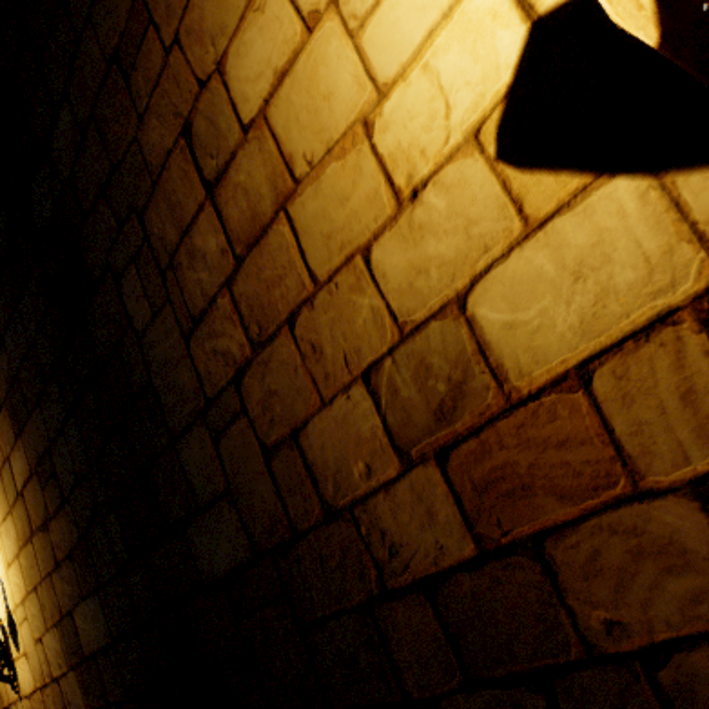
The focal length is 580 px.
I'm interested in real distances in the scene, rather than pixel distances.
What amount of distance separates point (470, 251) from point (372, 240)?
36cm

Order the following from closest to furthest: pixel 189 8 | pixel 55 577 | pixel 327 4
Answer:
1. pixel 327 4
2. pixel 189 8
3. pixel 55 577

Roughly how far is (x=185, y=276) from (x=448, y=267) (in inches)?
54.6

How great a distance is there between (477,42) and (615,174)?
0.52m

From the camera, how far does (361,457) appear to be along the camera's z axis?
1868 mm

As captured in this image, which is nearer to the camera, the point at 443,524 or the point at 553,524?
the point at 553,524

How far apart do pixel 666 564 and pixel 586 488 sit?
233mm

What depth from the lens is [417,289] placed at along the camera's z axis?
1667mm

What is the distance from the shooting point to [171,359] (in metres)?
2.71

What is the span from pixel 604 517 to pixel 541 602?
1.01 ft

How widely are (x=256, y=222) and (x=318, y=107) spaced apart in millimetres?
464

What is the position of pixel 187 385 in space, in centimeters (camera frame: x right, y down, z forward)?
(-74, 15, 262)

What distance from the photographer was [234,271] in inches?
90.6

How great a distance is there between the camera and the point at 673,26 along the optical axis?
45.3 inches

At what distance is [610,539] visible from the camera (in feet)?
4.28

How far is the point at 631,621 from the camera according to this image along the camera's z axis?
127cm

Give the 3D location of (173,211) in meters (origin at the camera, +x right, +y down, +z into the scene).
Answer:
(-0.77, -0.60, 2.60)

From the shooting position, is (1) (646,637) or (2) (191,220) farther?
(2) (191,220)

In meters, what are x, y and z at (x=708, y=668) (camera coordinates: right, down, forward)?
(0.76, 0.68, 1.16)

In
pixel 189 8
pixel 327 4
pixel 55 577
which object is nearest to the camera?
pixel 327 4

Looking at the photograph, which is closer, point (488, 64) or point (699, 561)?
point (699, 561)

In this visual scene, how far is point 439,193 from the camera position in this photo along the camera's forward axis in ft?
5.25

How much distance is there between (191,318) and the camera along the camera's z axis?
2.56 m
